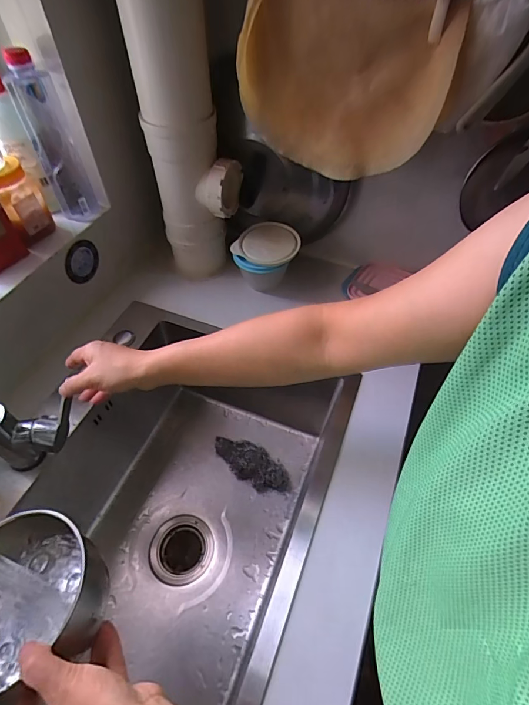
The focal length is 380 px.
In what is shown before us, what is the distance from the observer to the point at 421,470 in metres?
0.332

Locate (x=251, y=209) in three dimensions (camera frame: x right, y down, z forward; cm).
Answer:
(-2.4, -27.5, 73.5)

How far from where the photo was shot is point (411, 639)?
1.032ft

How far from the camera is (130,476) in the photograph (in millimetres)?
751

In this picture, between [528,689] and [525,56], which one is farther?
[525,56]

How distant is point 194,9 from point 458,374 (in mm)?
511

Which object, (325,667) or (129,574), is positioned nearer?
(325,667)

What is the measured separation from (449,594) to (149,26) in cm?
68.4

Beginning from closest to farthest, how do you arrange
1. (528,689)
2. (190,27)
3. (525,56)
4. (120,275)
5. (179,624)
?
(528,689) → (525,56) → (190,27) → (179,624) → (120,275)

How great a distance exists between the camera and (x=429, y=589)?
0.985ft

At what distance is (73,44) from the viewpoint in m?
0.500

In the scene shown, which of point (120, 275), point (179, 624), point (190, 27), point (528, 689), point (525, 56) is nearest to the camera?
point (528, 689)

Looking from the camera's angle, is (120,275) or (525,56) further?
(120,275)

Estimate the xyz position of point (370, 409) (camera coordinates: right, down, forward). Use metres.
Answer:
(0.160, 0.086, 0.577)

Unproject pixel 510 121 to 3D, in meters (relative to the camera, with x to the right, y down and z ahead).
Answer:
(0.314, -0.294, 0.485)

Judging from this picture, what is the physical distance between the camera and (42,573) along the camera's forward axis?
1.259 feet

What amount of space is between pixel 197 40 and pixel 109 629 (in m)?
0.667

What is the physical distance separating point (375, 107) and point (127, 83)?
0.349 m

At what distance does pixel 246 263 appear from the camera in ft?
2.270

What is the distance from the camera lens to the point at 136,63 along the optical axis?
521mm

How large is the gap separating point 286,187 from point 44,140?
1.292 ft

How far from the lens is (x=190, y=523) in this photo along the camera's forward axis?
701mm

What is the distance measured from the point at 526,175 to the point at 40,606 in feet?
2.358
